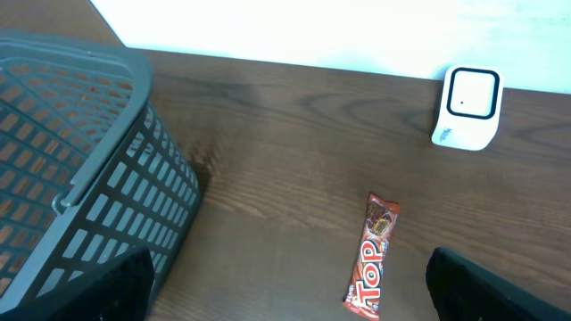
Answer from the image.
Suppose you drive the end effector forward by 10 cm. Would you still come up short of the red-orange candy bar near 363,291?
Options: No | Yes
Yes
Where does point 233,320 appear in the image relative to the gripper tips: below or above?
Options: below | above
below
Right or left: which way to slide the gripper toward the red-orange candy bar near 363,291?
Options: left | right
right
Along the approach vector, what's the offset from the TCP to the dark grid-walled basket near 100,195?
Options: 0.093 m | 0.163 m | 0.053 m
0.163 m
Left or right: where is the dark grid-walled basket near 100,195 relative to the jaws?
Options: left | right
left
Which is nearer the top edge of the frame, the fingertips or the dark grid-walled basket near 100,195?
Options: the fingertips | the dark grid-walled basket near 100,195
the dark grid-walled basket near 100,195
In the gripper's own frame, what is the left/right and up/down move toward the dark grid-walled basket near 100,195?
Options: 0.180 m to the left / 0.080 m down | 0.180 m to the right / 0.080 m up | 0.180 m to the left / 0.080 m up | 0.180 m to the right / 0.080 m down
0.180 m to the left / 0.080 m down
